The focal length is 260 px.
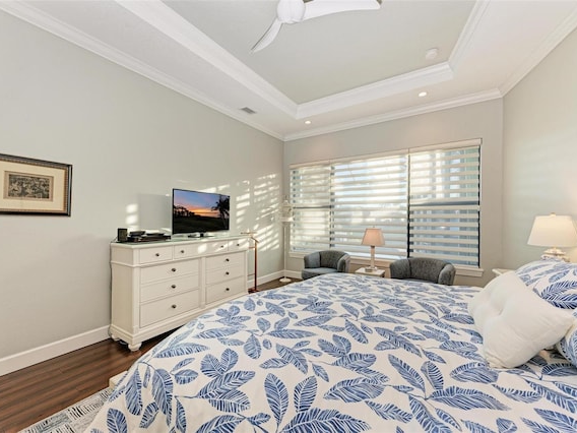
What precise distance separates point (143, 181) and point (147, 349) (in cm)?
176

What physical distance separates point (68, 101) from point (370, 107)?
3.72m

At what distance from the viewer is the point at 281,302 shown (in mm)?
1683

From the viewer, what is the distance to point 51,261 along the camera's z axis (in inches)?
88.1

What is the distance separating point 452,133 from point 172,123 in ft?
12.8

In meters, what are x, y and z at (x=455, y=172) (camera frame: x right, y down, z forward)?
(2.41, -0.64, 3.89)

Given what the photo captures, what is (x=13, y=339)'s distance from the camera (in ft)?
6.62

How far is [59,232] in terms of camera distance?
2.28 meters

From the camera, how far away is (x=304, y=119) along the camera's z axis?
4.48 metres

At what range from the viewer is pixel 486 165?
367 centimetres

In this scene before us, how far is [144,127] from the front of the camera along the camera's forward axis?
9.65ft

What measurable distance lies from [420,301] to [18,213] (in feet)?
10.3

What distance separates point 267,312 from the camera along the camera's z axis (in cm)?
150

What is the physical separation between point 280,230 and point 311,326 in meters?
4.01

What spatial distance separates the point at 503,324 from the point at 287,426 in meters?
0.97

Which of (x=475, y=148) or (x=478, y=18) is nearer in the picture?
(x=478, y=18)

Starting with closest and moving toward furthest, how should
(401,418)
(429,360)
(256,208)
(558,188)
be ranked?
(401,418) → (429,360) → (558,188) → (256,208)

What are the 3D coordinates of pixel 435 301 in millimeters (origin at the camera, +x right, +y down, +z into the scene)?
(984, 572, 1803)

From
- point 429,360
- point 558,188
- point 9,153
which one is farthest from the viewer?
point 558,188

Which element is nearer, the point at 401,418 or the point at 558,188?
the point at 401,418

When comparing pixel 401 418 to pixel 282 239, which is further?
pixel 282 239

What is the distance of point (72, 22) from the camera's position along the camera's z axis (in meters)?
2.23

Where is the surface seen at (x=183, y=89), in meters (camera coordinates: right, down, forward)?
(-1.37, -1.64, 3.34)
